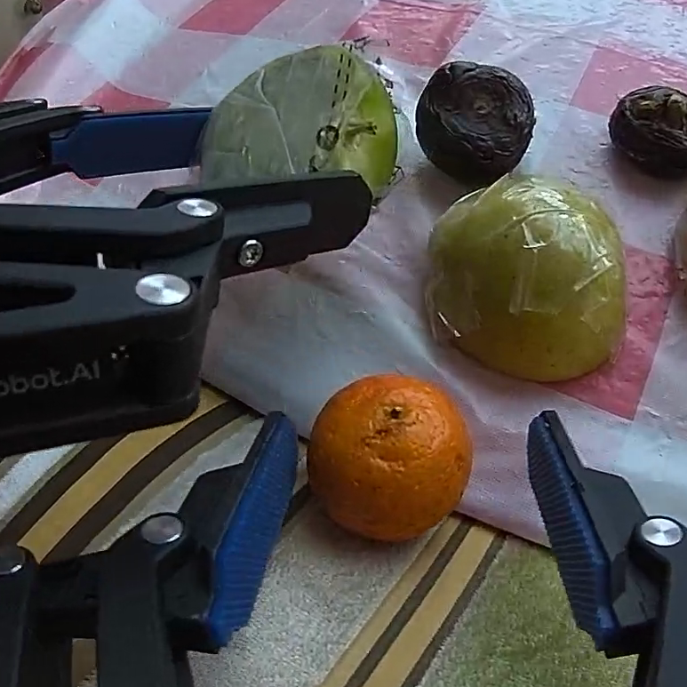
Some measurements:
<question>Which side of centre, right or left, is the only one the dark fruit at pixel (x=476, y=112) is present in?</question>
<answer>Right</answer>
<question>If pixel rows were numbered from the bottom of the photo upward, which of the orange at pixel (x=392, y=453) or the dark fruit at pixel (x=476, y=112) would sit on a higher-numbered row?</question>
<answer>The dark fruit</answer>
